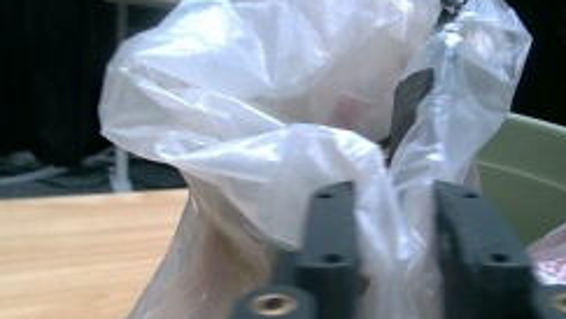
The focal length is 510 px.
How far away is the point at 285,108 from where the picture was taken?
173 millimetres

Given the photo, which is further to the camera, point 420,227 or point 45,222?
point 45,222

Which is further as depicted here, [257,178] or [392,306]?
[257,178]

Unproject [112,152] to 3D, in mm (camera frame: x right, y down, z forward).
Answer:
(-631, -21, 1995)

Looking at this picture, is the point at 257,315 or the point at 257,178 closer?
the point at 257,315

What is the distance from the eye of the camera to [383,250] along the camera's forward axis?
9.8 cm

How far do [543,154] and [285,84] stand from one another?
0.184 meters

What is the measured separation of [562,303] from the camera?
0.068 metres

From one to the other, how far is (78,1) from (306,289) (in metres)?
1.953

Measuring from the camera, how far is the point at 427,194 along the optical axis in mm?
117

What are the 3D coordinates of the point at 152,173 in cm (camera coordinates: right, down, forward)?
(-49.7, 5.9, 203.1)

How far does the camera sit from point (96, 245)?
0.458 meters

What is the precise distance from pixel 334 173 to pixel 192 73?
0.068 metres

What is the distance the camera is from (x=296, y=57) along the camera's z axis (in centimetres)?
17.6

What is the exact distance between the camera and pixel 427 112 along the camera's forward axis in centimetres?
14.3

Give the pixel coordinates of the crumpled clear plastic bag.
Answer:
(315, 94)

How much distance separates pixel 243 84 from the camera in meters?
0.171

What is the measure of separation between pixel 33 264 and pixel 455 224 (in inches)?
16.16
